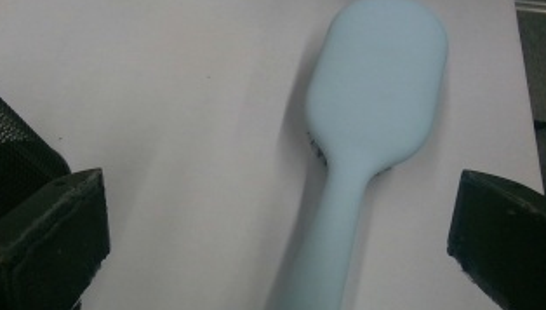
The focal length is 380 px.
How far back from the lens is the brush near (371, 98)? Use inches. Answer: 8.2in.
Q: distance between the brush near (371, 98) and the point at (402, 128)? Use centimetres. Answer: 2.3cm.
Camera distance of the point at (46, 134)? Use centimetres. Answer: 24.1cm.
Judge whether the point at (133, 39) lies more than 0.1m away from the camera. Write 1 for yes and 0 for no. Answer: 1
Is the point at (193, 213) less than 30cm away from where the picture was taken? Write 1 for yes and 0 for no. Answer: 1
